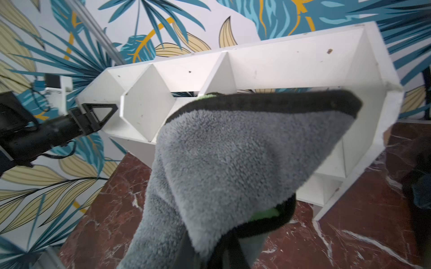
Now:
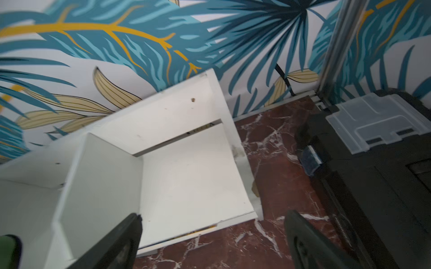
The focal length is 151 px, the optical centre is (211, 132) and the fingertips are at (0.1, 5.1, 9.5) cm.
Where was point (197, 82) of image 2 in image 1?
[348, 31]
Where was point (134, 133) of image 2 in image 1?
[255, 67]
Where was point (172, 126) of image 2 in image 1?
[290, 75]
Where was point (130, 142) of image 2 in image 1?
[245, 76]
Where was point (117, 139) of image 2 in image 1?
[239, 68]
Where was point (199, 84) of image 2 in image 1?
[349, 34]
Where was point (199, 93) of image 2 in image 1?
[341, 45]
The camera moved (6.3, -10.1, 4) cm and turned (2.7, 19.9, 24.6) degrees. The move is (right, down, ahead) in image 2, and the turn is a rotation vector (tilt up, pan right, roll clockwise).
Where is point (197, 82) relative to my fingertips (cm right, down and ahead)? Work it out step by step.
Match in image 1: (348, 31)
Lens distortion: small
Without the rotation = (348, 31) rotated by (-2.7, -19.9, -24.6) degrees = (232, 27)
Shift in y = 27 - 82 = -55 px
Pixels from centre = 27 - 132 = -105 px
Depth = (focal length * move down - pixels from centre * move ahead) / shift = (151 * (-10.1) - (-105) * 4) / (-55) = (-1525.1 - (-420)) / (-55) = -1105.1 / (-55) = 20.1 cm
Right of the camera ≈ -1.9 cm
Down from the camera ≈ -6.2 cm
From the fingertips = (right, down, depth) - fingertips = (-1.9, -6.2, 20.1) - (0.1, 5.1, 9.5) = (-2.0, -11.3, 10.6) cm
Between the fingers? no
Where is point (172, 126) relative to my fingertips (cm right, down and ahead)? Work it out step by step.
Match in image 1: (290, 75)
Lens distortion: small
Without the rotation = (290, 75) rotated by (-2.7, -19.9, -24.6) degrees = (207, 73)
Shift in y = 73 - 126 = -53 px
Pixels from centre = 73 - 132 = -59 px
Depth = (focal length * move down - pixels from centre * move ahead) / shift = (151 * (-10.1) - (-59) * 4) / (-53) = (-1525.1 - (-236)) / (-53) = -1289.1 / (-53) = 24.3 cm
Right of the camera = (x - centre x) * depth / focal length = (172 - 211) * 24.3 / 151 = -6.3 cm
Down from the camera = (y - centre y) * depth / focal length = (126 - 132) * 24.3 / 151 = -1.0 cm
From the fingertips = (right, down, depth) - fingertips = (-6.3, -1.0, 24.3) - (0.1, 5.1, 9.5) = (-6.4, -6.1, 14.8) cm
Between the fingers? no
